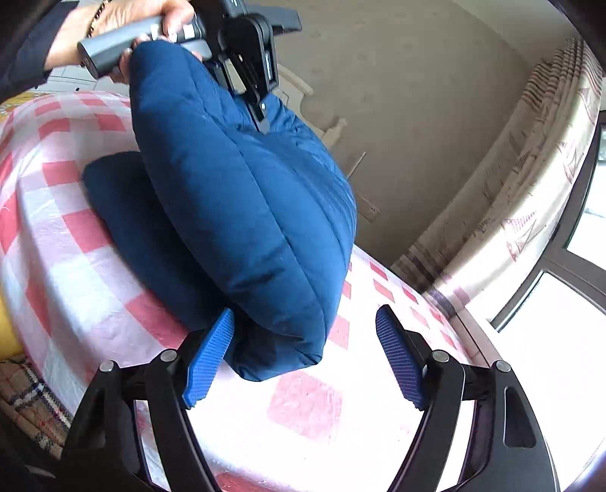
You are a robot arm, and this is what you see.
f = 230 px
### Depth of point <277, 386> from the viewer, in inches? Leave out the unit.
5.4

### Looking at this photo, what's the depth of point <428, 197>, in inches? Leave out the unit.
46.8

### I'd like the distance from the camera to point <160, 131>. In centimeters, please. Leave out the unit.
8.9

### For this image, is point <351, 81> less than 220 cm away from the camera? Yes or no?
yes

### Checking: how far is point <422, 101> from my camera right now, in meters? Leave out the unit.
1.043

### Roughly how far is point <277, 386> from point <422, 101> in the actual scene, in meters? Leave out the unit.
1.502

